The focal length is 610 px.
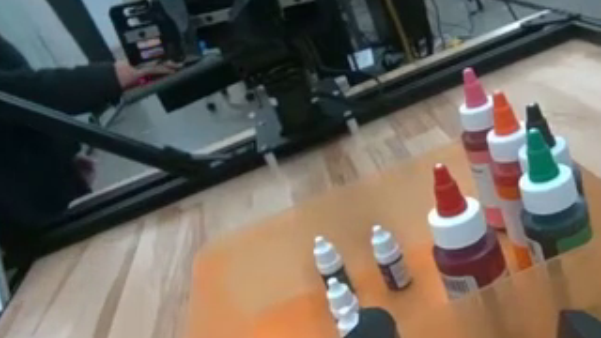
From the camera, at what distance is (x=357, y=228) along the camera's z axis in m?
0.449

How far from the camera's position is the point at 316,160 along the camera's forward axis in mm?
721

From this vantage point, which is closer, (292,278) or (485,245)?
(485,245)

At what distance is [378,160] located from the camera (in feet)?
2.121

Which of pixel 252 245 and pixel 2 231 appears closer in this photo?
pixel 252 245

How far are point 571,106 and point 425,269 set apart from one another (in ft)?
0.889

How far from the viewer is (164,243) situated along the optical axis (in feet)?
2.232

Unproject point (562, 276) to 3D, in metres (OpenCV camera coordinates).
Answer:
(0.128, 0.052, 0.278)

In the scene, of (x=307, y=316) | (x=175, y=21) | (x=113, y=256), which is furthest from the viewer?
(x=113, y=256)

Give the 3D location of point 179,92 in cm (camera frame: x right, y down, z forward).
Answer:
(-21.1, -13.5, 118.9)

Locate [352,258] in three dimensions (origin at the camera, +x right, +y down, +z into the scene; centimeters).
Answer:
(4.0, 6.7, 45.6)

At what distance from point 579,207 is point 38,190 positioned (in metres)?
0.719

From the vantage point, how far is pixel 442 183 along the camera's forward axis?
0.943 ft

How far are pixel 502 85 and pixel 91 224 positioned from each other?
521 millimetres

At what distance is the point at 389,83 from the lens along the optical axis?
0.815 meters

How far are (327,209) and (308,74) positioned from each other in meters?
0.335

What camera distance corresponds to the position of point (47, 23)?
16.383ft

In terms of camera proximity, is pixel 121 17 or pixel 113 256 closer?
pixel 121 17

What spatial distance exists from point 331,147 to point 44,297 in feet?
1.133

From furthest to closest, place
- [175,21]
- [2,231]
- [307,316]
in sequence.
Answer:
[2,231] → [175,21] → [307,316]

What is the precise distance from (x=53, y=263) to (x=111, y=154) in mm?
150

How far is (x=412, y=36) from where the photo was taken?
1.918 m

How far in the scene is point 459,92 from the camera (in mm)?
734
